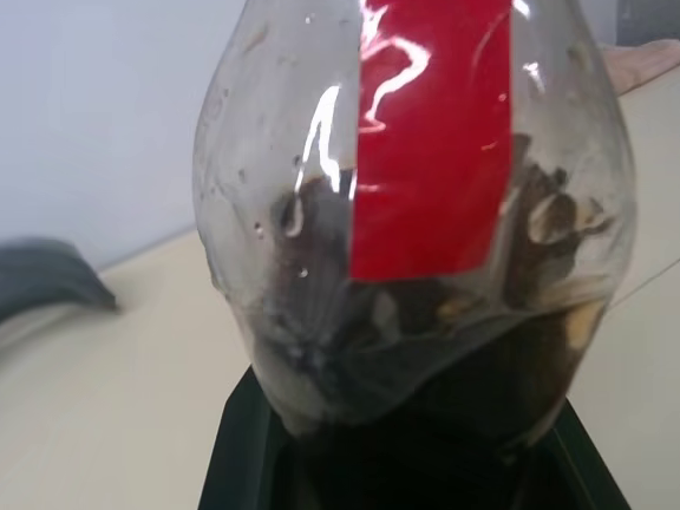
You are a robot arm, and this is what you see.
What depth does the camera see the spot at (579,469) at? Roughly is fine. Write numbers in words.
Sixty millimetres.
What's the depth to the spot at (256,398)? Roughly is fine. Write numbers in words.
Sixty-three millimetres.
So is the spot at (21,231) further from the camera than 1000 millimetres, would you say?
No.
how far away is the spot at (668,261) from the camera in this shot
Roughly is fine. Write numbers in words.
Two hundred eighty-four millimetres.
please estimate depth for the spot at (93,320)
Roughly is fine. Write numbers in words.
Four hundred five millimetres.
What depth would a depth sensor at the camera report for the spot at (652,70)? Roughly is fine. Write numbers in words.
Five hundred seventy-three millimetres.
